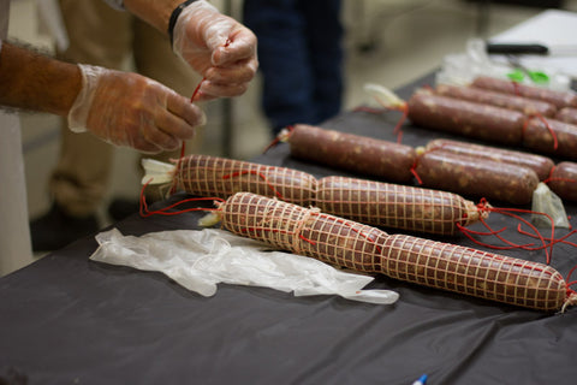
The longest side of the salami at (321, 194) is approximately 42.9 cm.
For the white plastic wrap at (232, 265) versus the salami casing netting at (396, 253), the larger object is the salami casing netting.
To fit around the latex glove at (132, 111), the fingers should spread 8.6 cm.
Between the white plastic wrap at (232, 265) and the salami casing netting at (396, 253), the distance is 18.6 cm.
